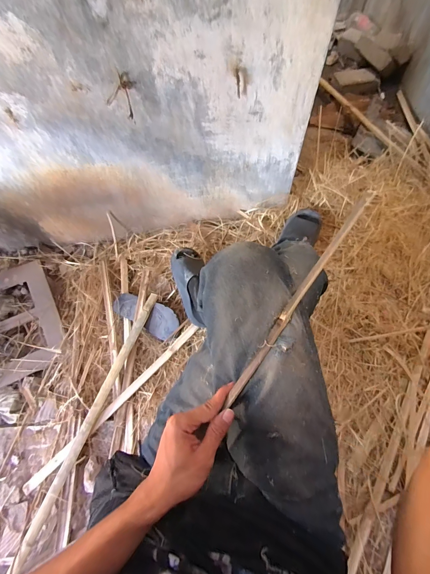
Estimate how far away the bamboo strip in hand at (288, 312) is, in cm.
34.5
